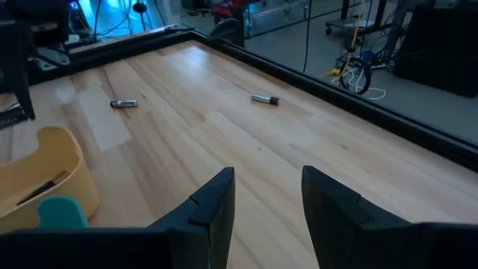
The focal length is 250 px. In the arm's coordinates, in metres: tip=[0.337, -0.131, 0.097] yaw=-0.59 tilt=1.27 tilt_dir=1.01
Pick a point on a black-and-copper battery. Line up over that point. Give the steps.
Black-and-copper battery: at (130, 103)
Going straight down, the gripper lands: below the picture
Error right in the picture ≈ -0.195 m
Error up in the picture ≈ 0.255 m
Picture right, in the arm's axes = (cos(yaw), sin(yaw)) = (cos(-0.59), sin(-0.59)) = (0.831, -0.556)
Picture up, in the arm's axes = (-sin(yaw), cos(yaw)) = (0.556, 0.831)
Move = error right × picture right + error up × picture up = -0.195 × (0.831, -0.556) + 0.255 × (0.556, 0.831) = (-0.020, 0.320) m
New position = tip + move = (0.337, -0.131) + (-0.020, 0.320) = (0.317, 0.189) m
Length of the move = √((-0.020)² + 0.320²) = 0.321 m
Already lined up (within 0.02 m)? 0.321 ≥ 0.02, so no
